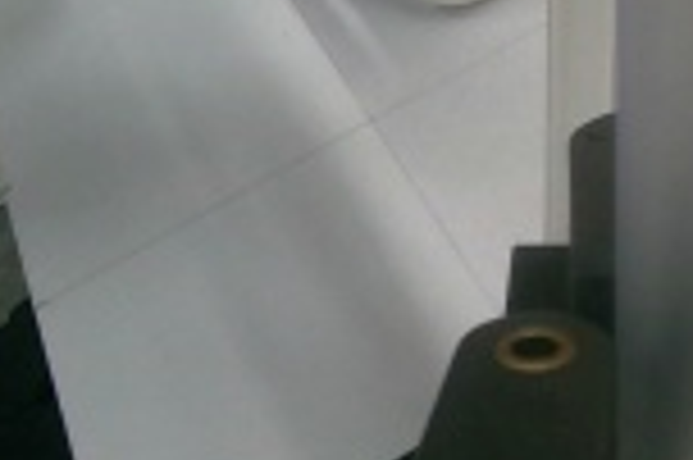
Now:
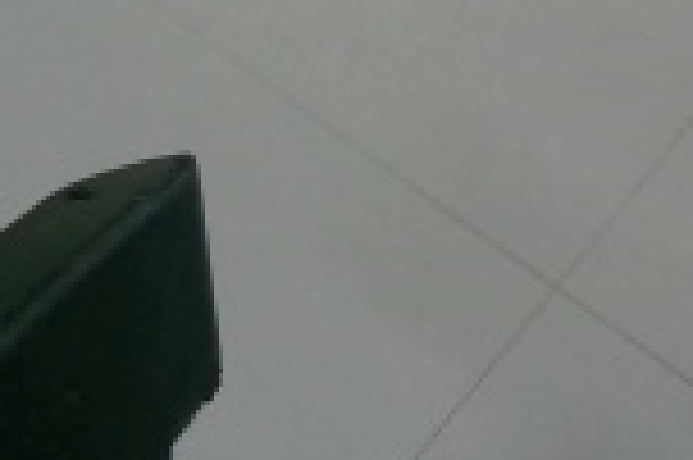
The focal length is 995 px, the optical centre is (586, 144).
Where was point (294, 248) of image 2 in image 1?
out of view
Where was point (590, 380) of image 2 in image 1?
out of view
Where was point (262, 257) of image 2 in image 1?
out of view
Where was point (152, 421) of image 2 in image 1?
on the gripper
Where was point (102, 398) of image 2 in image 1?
on the gripper
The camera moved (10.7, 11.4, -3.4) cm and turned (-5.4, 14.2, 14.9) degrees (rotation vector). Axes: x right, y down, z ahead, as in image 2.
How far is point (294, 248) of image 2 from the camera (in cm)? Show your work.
Match in image 1: out of view, so can't triangulate
Depth ~ 20.7 cm
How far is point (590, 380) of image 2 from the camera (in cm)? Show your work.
Match in image 1: out of view, so can't triangulate
Depth ~ 18.7 cm
